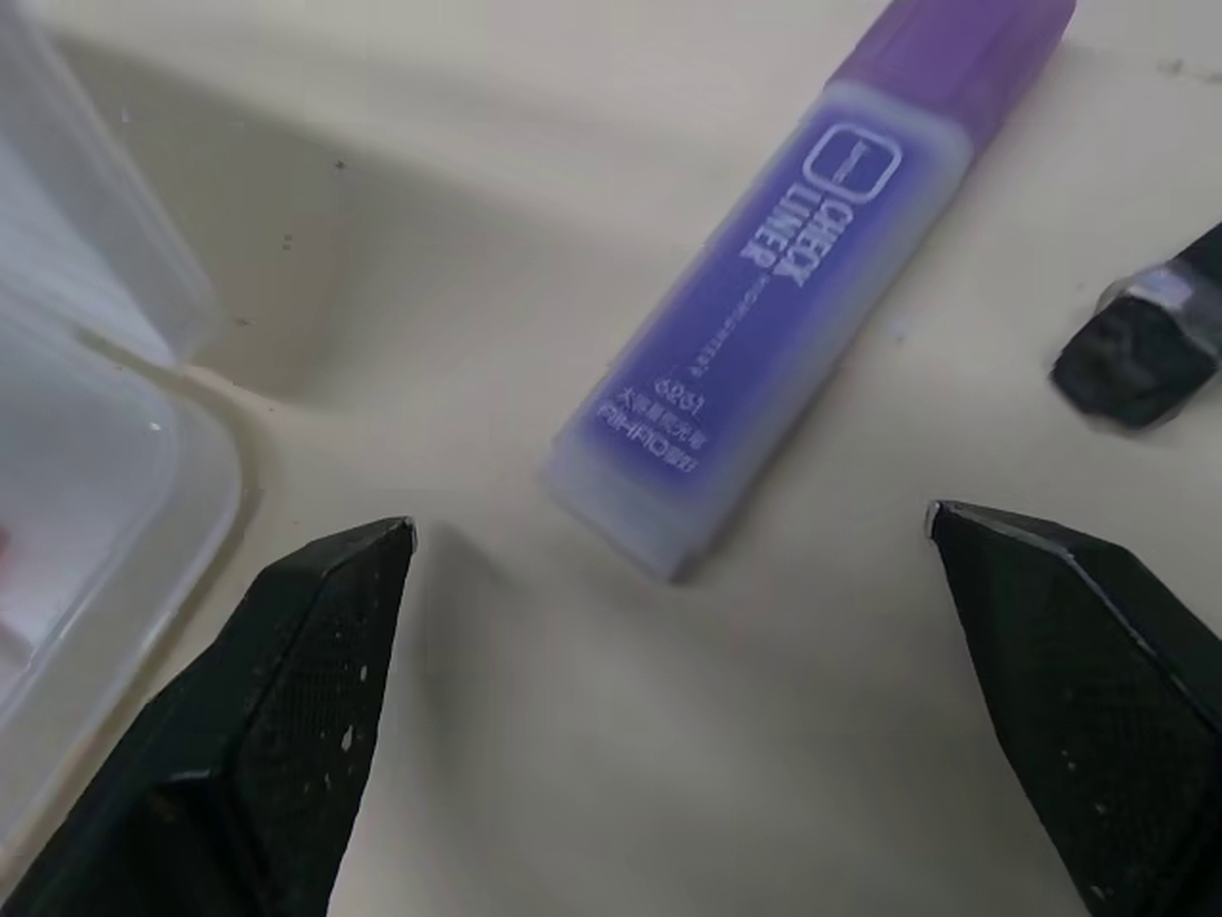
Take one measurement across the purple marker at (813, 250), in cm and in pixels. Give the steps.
True span ≈ 2.4 cm
Edge pixels: (743, 197), (879, 299)
Span in the image = √((879 - 743)² + (299 - 197)²) = 170 px
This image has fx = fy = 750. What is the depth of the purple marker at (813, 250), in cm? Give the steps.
Depth = focal length · true span / span in the image = 750 · 2.4 / 170 = 10.6 cm
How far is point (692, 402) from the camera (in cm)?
9.9
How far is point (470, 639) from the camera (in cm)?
11.0
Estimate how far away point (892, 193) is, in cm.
10.5
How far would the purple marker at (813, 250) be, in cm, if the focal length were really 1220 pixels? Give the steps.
Depth = focal length · true span / span in the image = 1220 · 2.4 / 170 = 17.2 cm
